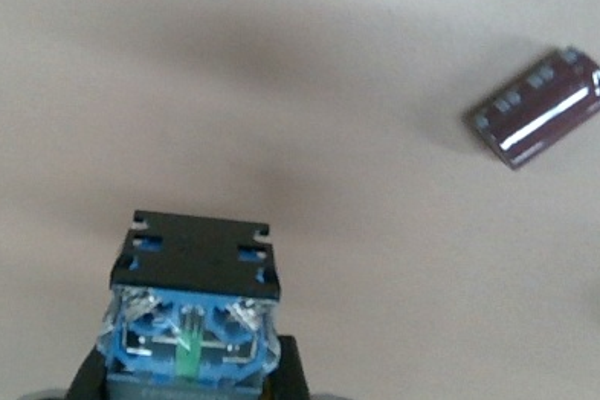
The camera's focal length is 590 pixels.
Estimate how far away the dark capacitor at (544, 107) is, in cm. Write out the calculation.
Physical size ≈ 3.2 cm
Opposite edges: (520, 74), (564, 134)
Size in pixels = sqrt((564 - 520)^2 + (134 - 74)^2) = 74 px
Distance from the camera = focal length * physical size / size in pixels = 590 * 3.2 / 74 = 25.5 cm
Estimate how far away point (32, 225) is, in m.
0.305
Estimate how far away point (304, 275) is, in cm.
30.3
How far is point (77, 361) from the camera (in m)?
0.329
